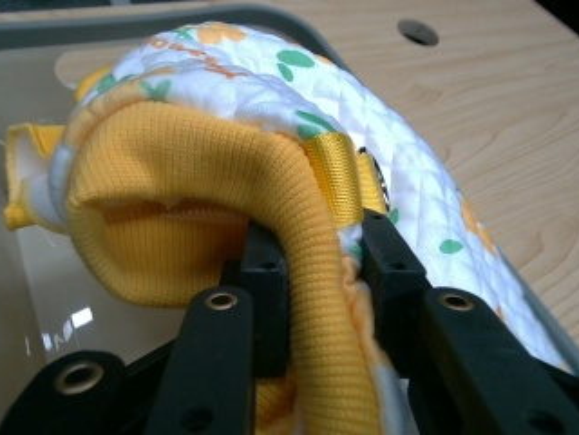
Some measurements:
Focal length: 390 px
Q: Compute the depth of the spot at (444, 294) in camera coordinates.
A: 0.074 metres
Q: Compute the depth of the fabric near (319, 263) in camera coordinates.
A: 0.080 metres
Q: Compute the depth of the spot at (395, 350) in camera coordinates.
A: 0.079 metres
Q: Compute the depth of the spot at (404, 269) in camera coordinates.
A: 0.078 metres
Q: Compute the depth of the spot at (272, 386) in camera coordinates.
A: 0.080 metres
